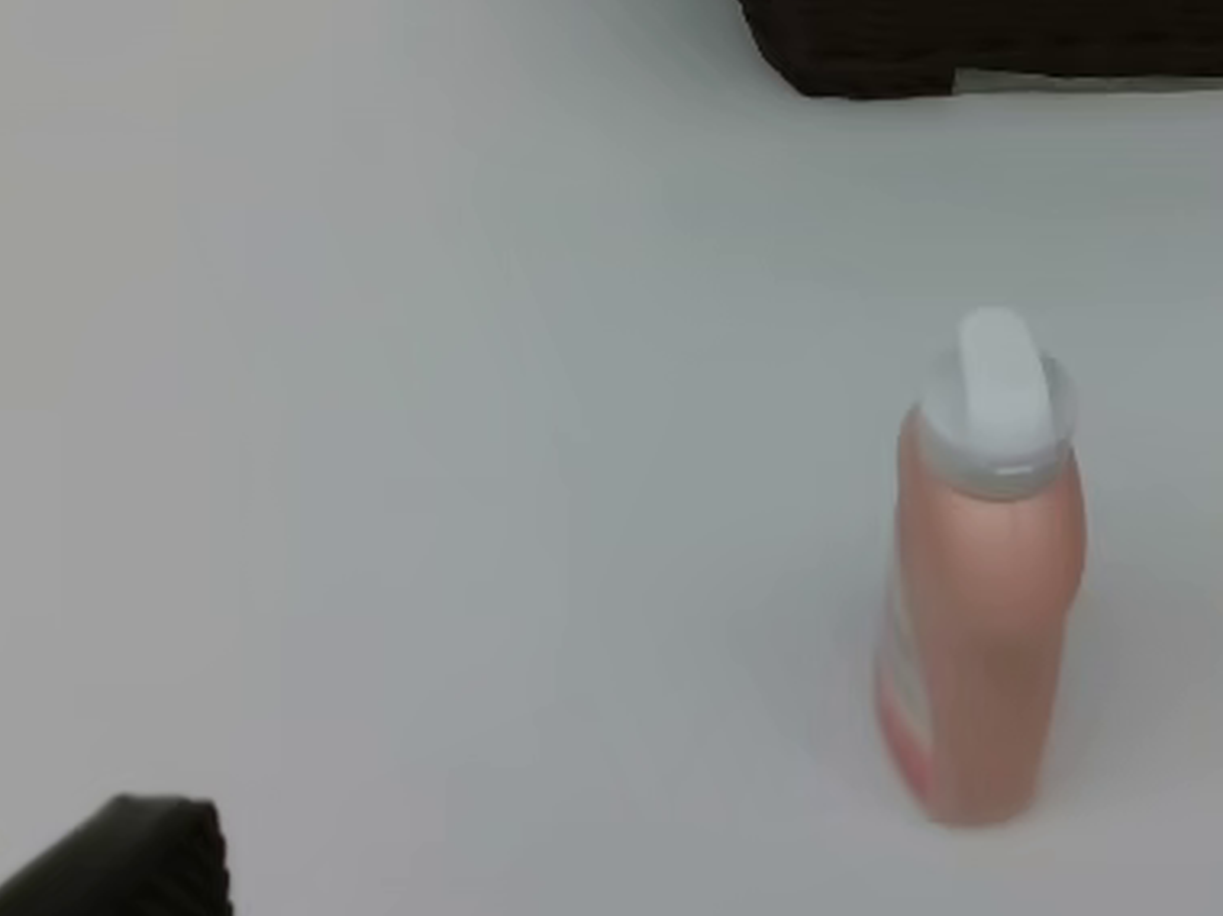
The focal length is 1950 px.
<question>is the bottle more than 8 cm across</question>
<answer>no</answer>
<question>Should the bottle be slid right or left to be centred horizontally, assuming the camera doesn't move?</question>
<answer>left</answer>
